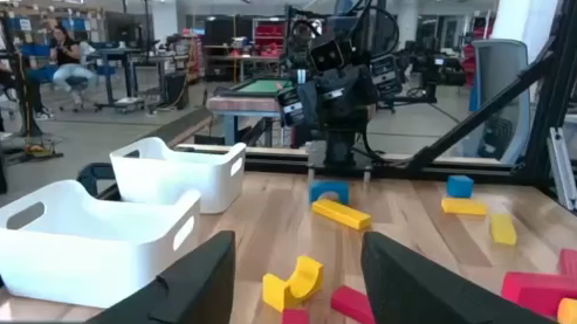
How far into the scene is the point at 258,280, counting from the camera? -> 0.407 m.
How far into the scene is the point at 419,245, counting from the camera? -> 0.492 m.
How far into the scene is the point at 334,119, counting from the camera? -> 0.716 m.
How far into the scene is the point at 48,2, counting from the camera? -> 4.408 m.
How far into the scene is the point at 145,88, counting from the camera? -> 4.798 m.
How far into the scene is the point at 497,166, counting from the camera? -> 0.761 m.
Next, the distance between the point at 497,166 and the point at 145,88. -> 4.708 m.
